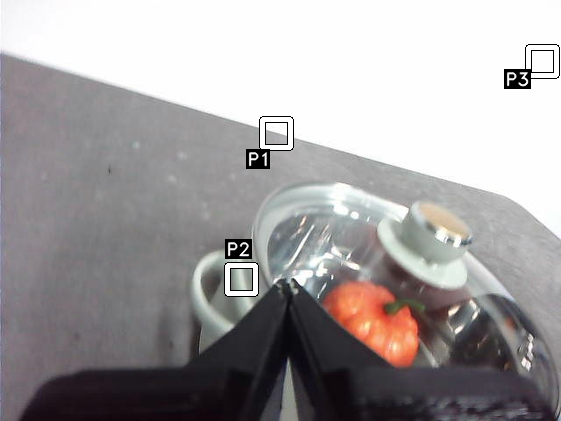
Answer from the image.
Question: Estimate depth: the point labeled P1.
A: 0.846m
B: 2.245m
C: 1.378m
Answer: A

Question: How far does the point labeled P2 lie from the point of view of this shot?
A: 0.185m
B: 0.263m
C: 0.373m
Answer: B

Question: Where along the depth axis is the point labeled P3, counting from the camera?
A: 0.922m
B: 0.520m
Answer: A

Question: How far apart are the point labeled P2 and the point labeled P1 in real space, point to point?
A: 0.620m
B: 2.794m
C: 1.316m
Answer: A

